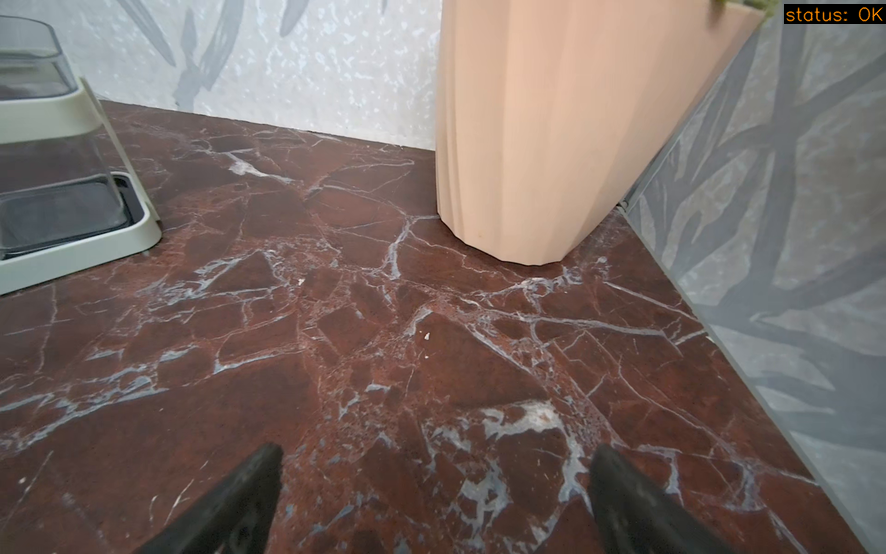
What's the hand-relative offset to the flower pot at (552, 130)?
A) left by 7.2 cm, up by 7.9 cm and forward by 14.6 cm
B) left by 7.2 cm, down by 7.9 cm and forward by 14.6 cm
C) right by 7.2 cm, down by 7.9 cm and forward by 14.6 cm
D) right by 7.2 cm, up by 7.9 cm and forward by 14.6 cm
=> D
